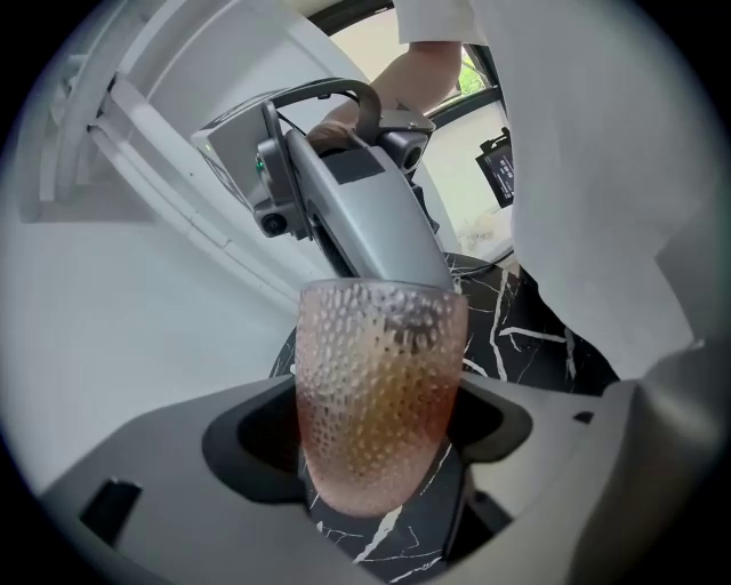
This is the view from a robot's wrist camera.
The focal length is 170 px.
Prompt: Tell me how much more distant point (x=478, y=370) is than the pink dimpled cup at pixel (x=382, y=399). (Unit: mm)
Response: around 153 millimetres

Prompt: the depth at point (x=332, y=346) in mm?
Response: around 65 millimetres

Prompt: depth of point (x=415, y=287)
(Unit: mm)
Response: around 63 millimetres

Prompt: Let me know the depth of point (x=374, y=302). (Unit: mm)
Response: around 62 millimetres

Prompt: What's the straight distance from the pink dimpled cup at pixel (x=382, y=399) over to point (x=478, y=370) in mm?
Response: around 232 millimetres

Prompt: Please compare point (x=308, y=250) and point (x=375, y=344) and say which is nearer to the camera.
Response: point (x=375, y=344)

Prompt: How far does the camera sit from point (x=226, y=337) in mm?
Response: around 643 millimetres

